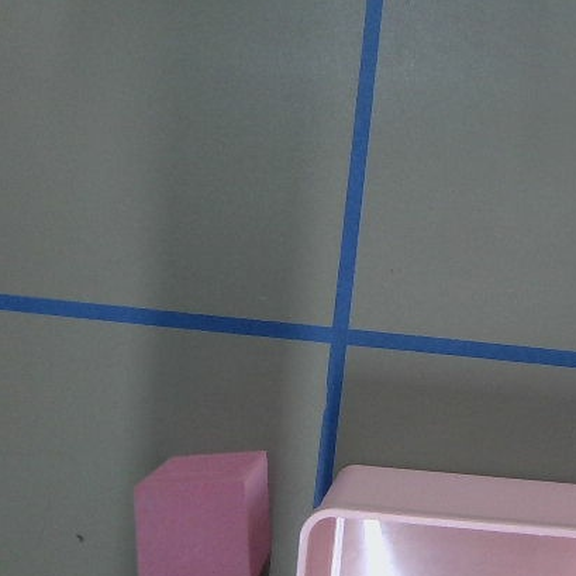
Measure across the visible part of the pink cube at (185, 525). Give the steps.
True size ~ 7.6 cm
Opposite edges: (137, 528), (269, 521)
Size in the image = sqrt((269 - 137)**2 + (528 - 521)**2) = 132 px
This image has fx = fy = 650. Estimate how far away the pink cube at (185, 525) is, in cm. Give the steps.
Depth = focal length * true size / size in the image = 650 * 7.6 / 132 = 37.4 cm
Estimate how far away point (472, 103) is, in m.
0.41
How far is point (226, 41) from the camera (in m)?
0.41
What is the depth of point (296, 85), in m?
0.41
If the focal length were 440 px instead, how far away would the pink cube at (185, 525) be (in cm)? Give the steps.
Depth = focal length * true size / size in the image = 440 * 7.6 / 132 = 25.3 cm
